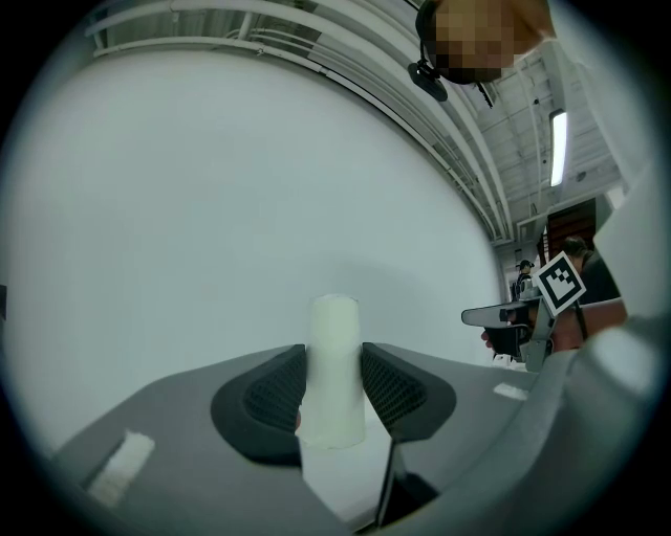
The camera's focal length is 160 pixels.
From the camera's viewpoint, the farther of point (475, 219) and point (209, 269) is point (475, 219).
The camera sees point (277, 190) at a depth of 35.5 cm.
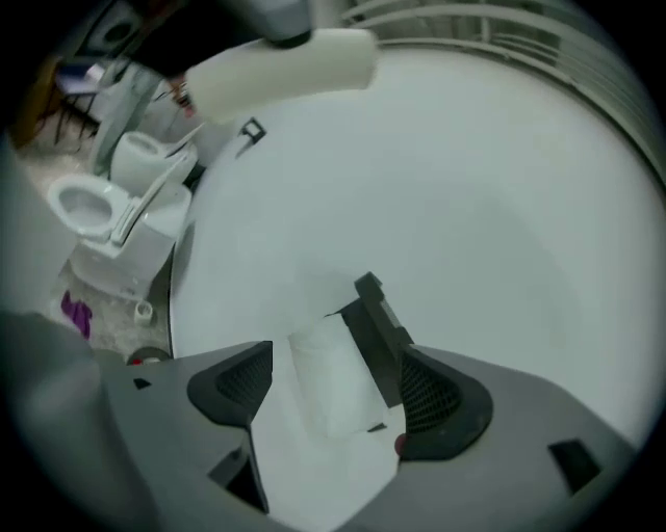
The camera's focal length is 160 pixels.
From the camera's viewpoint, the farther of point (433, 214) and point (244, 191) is point (244, 191).
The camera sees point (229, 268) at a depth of 36.8 cm.
